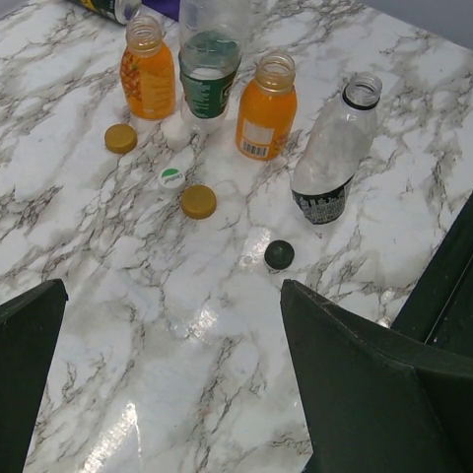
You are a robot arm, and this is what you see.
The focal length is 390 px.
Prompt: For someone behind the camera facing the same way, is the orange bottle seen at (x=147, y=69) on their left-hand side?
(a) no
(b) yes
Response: (b) yes

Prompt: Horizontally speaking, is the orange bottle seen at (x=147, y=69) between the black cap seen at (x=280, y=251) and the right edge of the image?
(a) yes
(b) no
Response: (b) no

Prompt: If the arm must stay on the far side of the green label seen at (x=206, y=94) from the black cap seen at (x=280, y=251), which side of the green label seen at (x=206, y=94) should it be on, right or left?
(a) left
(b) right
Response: (a) left

